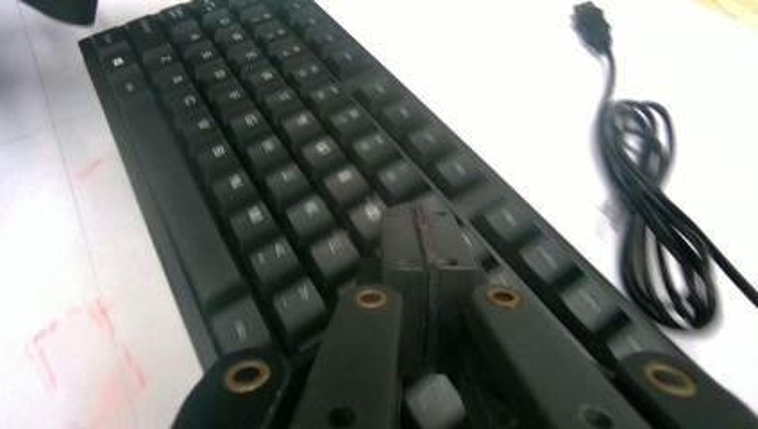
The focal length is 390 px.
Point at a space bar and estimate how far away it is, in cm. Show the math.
Position in the image: (211, 272)
Endpoints: (161, 214), (200, 196)
Apparent size = √((200 - 161)² + (214 - 196)²) = 43 px
Physical size ≈ 1.6 cm
Distance = focal length · physical size / apparent size = 390 · 1.6 / 43 = 14.5 cm
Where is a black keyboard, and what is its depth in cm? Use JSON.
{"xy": [279, 140], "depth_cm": 17.4}
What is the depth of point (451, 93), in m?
0.213
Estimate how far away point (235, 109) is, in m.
0.176
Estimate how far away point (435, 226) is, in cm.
9.4
